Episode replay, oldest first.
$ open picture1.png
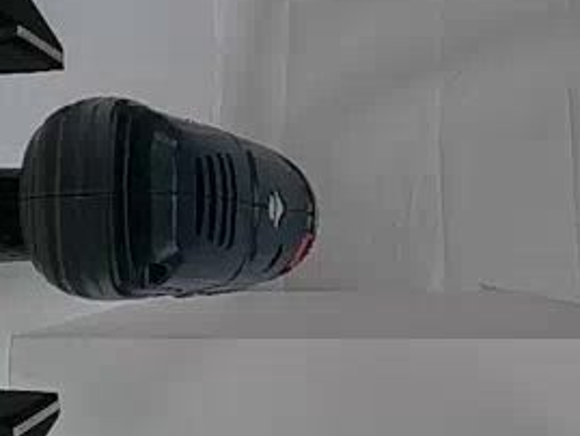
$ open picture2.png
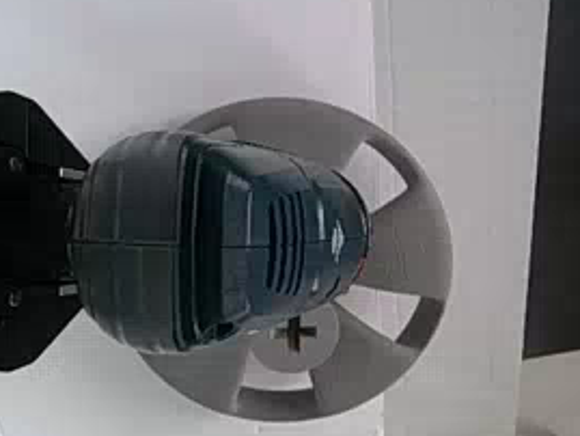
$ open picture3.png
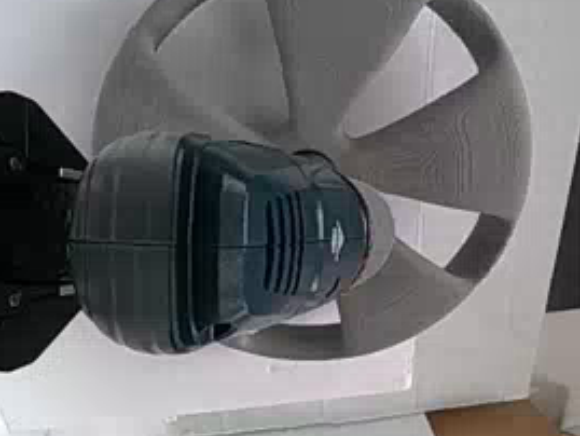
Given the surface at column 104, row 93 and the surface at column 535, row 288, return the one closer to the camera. The nearer one is the surface at column 104, row 93.
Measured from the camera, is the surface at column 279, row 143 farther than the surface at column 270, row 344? Nope
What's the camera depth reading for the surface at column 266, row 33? Estimated at 33.3 cm.
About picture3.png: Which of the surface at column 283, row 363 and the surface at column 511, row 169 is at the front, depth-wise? The surface at column 511, row 169 is nearer the lens.
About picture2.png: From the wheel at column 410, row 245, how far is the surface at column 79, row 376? Approximately 33.9 cm.
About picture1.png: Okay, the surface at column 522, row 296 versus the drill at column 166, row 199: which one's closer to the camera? The drill at column 166, row 199, I think.
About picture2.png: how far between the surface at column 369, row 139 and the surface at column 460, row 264 Approximately 86.8 cm.
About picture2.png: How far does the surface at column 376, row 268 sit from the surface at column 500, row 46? About 86.9 cm apart.
